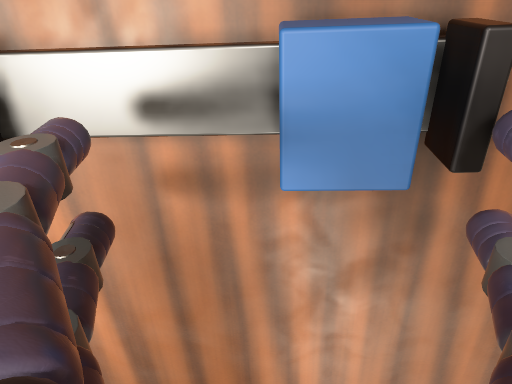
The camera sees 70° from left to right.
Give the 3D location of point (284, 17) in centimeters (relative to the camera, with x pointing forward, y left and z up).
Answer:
(17.0, -1.3, 8.1)

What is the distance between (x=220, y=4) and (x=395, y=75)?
8.9 centimetres

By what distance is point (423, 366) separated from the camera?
0.932 feet

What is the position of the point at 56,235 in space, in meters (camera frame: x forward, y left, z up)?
(0.240, 0.132, -0.029)

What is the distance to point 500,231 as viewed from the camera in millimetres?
141

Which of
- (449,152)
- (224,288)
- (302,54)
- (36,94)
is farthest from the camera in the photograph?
(224,288)

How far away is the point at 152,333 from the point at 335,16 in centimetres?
25.1

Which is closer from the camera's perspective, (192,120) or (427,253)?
(192,120)

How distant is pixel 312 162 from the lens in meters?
0.149

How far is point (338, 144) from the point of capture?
0.145 metres

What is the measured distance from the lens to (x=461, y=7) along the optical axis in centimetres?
16.4

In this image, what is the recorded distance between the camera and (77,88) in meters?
0.183

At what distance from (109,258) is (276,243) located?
11.4cm

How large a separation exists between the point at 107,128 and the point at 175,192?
5.3 centimetres

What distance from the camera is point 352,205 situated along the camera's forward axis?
8.54 inches

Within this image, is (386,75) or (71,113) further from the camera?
(71,113)

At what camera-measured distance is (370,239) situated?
0.228 m

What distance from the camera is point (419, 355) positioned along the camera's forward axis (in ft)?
0.912

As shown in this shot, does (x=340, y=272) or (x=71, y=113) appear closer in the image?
(x=71, y=113)

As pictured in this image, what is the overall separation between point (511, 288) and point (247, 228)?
5.63 inches

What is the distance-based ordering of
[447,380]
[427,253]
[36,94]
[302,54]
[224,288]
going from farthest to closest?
[447,380] > [224,288] > [427,253] > [36,94] > [302,54]

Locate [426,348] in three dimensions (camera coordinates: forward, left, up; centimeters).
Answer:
(27.4, -12.8, -11.8)

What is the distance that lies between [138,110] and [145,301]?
0.480 feet
